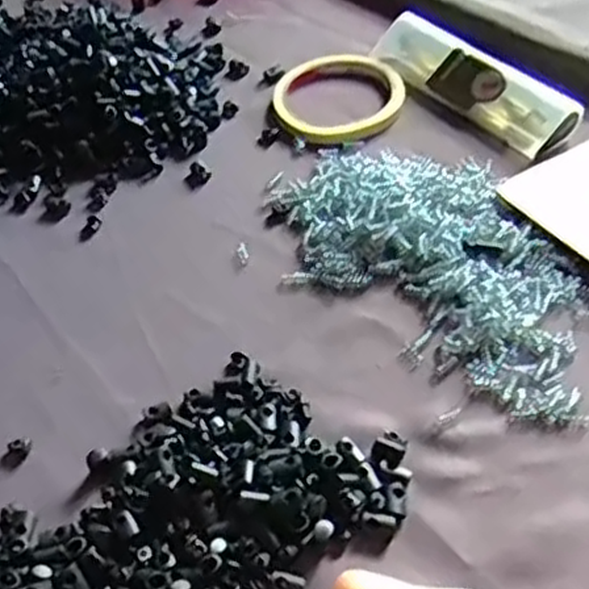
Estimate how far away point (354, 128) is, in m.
0.567
